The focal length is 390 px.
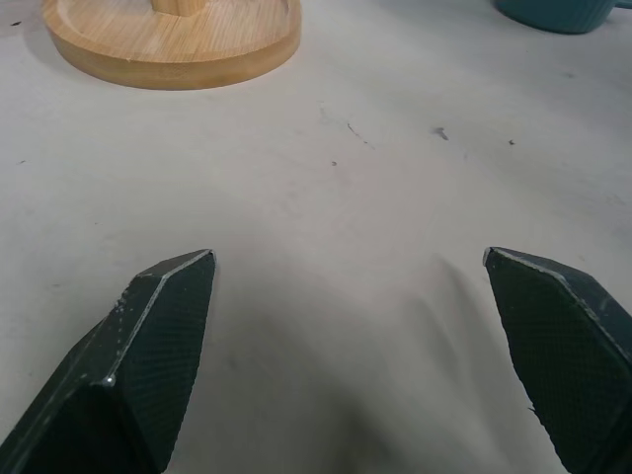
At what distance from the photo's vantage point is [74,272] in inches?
4.40

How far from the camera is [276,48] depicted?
0.610 ft

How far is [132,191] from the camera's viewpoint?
13.2 cm

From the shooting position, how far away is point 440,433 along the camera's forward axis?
0.301ft

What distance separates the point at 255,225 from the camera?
5.01 inches

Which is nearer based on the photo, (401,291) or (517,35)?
(401,291)

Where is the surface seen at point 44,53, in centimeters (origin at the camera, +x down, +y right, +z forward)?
(-9.1, -13.3, 18.9)

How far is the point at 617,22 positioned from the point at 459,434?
312 mm

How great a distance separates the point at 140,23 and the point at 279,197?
0.407ft

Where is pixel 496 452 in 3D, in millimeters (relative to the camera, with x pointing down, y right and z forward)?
(50, 42, 90)

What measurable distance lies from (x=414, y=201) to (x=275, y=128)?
0.214 ft

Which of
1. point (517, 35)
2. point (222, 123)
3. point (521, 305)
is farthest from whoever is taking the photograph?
point (517, 35)

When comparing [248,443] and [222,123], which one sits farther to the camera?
[222,123]

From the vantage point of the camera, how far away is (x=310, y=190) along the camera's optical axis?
5.49 inches

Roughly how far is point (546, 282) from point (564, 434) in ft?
0.09

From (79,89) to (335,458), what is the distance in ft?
0.60

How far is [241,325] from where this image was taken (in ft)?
0.34

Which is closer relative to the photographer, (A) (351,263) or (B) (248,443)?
(B) (248,443)

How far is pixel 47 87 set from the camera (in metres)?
0.17

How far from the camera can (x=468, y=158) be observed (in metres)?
0.16

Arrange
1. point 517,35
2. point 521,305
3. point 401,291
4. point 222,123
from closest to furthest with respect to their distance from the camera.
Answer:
point 521,305 → point 401,291 → point 222,123 → point 517,35

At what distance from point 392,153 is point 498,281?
0.08 metres

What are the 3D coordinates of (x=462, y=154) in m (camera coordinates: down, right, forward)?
(-0.034, 0.059, 0.157)
